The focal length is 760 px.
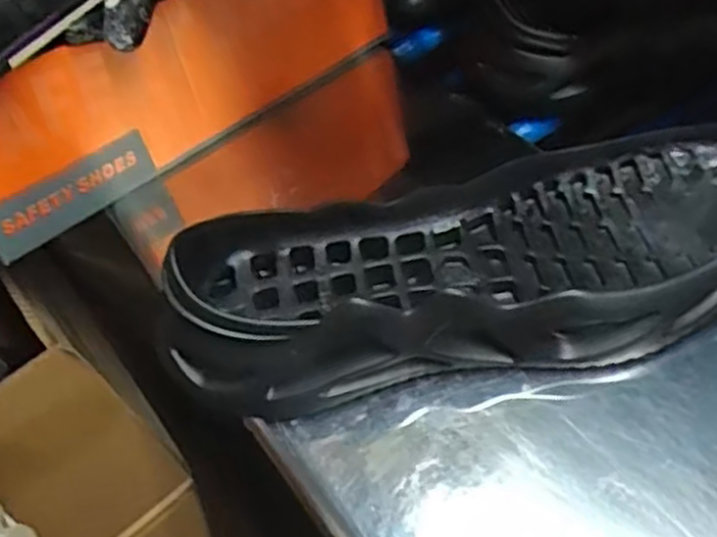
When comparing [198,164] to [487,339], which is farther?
[198,164]

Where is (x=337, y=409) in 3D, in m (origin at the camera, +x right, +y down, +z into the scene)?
(-0.010, 0.067, 0.366)

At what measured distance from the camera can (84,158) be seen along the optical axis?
48.8 cm

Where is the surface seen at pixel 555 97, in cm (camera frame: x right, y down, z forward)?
(13.7, -11.9, 52.4)

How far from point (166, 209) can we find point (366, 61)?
0.194 metres

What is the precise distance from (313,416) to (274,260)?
0.087 m

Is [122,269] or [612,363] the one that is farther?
[122,269]

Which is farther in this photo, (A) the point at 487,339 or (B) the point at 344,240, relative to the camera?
(B) the point at 344,240

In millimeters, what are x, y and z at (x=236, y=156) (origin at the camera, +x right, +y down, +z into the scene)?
(-86, -80, 544)

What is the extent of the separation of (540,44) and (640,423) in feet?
0.955

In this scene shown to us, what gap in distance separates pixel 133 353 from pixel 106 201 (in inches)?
15.34

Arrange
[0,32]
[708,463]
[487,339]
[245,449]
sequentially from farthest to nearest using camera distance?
1. [245,449]
2. [0,32]
3. [487,339]
4. [708,463]

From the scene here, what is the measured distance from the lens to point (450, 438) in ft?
1.144

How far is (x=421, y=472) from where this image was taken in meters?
0.337

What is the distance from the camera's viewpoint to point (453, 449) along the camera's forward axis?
344mm

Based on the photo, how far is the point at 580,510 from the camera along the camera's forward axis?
12.34 inches

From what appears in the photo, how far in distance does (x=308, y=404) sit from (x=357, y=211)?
10.1cm

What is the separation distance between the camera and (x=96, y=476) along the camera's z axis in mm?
526

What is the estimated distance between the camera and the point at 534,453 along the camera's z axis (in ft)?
1.098

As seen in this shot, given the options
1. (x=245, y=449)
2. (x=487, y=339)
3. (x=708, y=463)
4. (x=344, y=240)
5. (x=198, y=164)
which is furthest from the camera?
(x=245, y=449)

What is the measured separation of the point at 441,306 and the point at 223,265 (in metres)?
0.124

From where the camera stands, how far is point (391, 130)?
0.618 metres

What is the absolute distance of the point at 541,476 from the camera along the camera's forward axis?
326mm
